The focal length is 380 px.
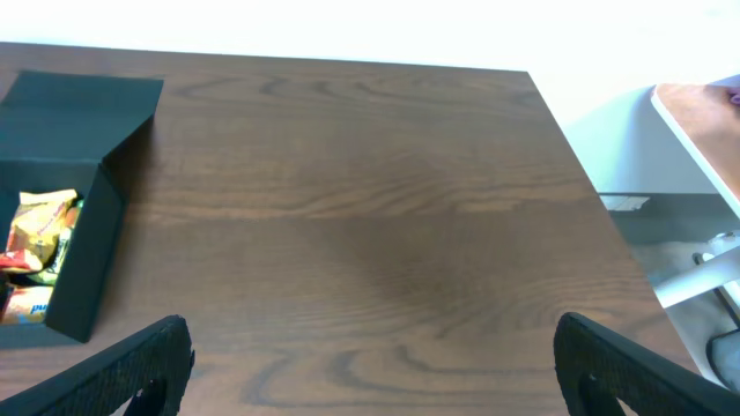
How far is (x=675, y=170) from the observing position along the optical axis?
1226 millimetres

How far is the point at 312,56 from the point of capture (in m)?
0.71

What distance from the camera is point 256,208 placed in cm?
51.1

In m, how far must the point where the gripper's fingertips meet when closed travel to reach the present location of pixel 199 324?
0.39

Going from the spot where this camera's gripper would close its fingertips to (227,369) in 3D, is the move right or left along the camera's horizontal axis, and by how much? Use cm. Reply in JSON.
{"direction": "left", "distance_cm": 14.9}

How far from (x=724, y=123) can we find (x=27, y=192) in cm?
125.9

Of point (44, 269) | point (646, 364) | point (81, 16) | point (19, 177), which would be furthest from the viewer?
point (81, 16)

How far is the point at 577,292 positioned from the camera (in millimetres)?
526

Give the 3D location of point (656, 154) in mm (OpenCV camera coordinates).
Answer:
(876, -157, 1124)

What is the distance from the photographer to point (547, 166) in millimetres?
655

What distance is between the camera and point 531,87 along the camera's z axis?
30.62 inches

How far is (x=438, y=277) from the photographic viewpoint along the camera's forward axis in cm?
50.2

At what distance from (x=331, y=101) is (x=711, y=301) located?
1.98 m

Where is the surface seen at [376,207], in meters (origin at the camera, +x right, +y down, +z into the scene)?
(0.014, 0.002, 0.547)

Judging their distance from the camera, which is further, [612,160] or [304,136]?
[612,160]

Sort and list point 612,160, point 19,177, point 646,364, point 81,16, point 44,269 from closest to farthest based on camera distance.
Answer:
1. point 646,364
2. point 44,269
3. point 19,177
4. point 81,16
5. point 612,160

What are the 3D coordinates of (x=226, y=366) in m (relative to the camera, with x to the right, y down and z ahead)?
(-0.151, 0.173, 0.401)

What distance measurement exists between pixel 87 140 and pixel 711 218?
86.69 inches

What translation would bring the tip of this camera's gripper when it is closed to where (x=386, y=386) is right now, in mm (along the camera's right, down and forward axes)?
(23, 167, 323)

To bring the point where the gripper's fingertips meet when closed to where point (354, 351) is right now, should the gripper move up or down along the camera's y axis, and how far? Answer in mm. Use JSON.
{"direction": "down", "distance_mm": 133}

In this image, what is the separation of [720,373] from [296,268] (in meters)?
1.85

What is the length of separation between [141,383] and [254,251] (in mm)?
409

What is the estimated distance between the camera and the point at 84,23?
1.972 ft

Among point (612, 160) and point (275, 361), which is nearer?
point (275, 361)

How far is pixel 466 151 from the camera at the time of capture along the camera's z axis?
640 mm

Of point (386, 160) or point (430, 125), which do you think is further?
point (430, 125)

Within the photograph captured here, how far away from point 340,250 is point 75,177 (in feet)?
1.07
